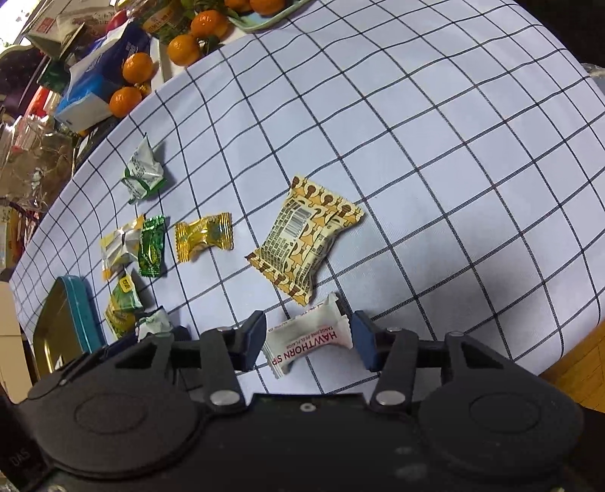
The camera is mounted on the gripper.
[request] the spot at pixel x=369, y=308 further than 8 centimeters from cam
(A) Yes
(B) No
[reply] A
[request] At what distance from the camera does the white hawthorn packet seen at x=308, y=338 appear?
(A) 10.3 centimeters
(B) 6.0 centimeters
(C) 30.9 centimeters
(D) 17.9 centimeters
[reply] D
[request] Find the depth of the tan patterned packet seen at x=306, y=242.
(A) 17.4 centimeters
(B) 35.7 centimeters
[reply] A
[request] The spot at pixel x=256, y=216 and the spot at pixel x=408, y=306: which is further from the camera?
(A) the spot at pixel x=256, y=216
(B) the spot at pixel x=408, y=306
[reply] A
[request] Say the depth of the spot at pixel x=220, y=179.
(A) 97.3 centimeters
(B) 22.7 centimeters
(C) 47.0 centimeters
[reply] B
[request] How much more distant than the spot at pixel x=292, y=69 is the spot at pixel x=107, y=147?
(A) 4.3 centimeters
(B) 11.4 centimeters
(C) 18.6 centimeters
(D) 7.0 centimeters
[reply] A
[request] Not the pixel distance, the real one: how far is the tan patterned packet seen at x=306, y=242 from the white hawthorn packet seen at x=308, y=338?
(A) 6.3 centimeters
(B) 1.7 centimeters
(C) 12.2 centimeters
(D) 3.3 centimeters
[reply] A
[request] Along the viewing direction, how far away is the spot at pixel x=171, y=232?
(A) 13.2 centimeters
(B) 24.0 centimeters
[reply] B
